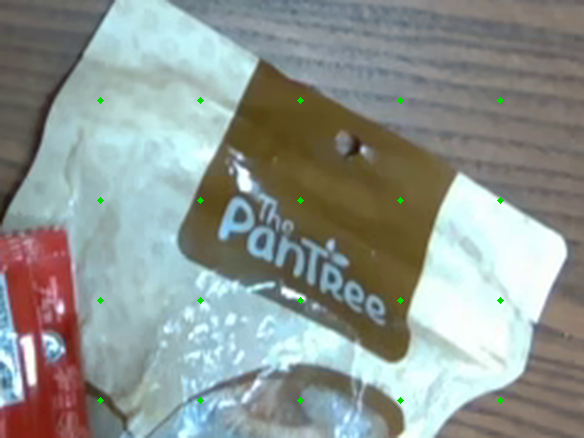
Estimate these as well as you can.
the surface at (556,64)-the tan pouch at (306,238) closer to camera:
The tan pouch at (306,238).
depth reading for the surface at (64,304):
20 cm.
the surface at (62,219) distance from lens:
20 cm.
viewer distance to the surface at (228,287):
20 cm.
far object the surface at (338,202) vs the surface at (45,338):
The surface at (338,202).
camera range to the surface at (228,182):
21 cm.
